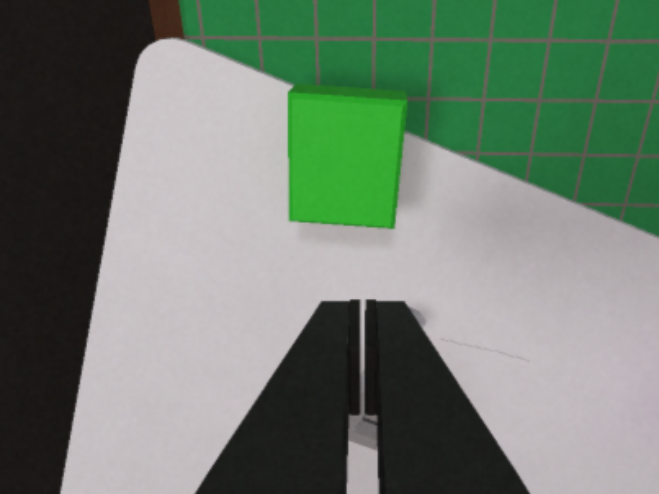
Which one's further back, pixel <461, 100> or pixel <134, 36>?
Pixel <134, 36>.

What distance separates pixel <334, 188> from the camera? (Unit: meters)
0.127 m.

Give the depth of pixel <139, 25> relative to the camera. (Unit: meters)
0.772 m.

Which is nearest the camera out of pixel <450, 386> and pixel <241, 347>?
Pixel <450, 386>.

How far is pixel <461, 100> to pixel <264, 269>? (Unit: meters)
0.080 m.

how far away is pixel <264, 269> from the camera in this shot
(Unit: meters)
0.159 m.

